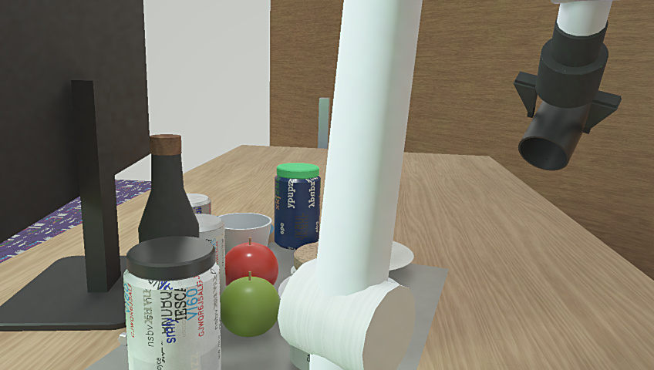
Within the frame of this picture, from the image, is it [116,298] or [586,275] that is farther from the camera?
[586,275]

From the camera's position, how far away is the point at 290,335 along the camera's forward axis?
36.7 centimetres

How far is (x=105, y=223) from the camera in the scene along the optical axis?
0.64 meters

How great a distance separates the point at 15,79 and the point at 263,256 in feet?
1.11

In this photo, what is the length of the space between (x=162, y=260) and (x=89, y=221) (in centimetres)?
28.1

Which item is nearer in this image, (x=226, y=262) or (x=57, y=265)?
(x=226, y=262)

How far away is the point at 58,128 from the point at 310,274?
37.2 cm

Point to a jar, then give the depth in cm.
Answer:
(297, 205), 83.6 cm

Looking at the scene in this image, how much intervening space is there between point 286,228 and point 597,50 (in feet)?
1.71

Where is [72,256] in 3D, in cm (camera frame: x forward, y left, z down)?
(77.3, 39.1, 11.0)

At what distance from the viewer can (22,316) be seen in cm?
58.4

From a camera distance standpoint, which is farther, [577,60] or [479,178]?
[479,178]

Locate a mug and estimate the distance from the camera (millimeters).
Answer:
(555,130), 701 millimeters

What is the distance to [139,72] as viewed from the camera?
2.871ft

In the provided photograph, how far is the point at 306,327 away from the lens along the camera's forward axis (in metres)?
0.35

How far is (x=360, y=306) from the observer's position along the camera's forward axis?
333mm

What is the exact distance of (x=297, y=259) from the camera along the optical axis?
490 millimetres

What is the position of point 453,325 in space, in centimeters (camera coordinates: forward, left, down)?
(61.4, -15.4, 17.2)

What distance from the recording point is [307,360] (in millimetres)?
495
